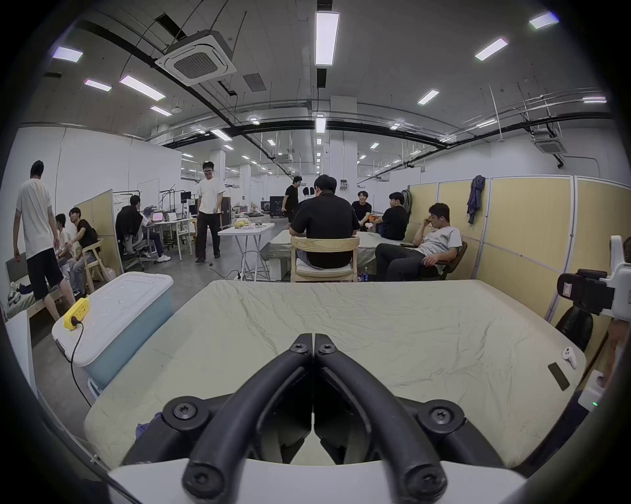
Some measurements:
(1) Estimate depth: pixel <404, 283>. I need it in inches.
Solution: 43.9 in or so.
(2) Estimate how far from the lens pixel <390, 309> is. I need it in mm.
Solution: About 823 mm from the camera.
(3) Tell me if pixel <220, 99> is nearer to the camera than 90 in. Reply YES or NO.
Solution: NO
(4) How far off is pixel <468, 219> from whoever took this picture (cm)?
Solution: The camera is 161.0 cm from pixel <468, 219>.
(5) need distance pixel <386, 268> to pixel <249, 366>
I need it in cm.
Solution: ~159.8 cm
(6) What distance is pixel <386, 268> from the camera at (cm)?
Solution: It's 178.8 cm away.
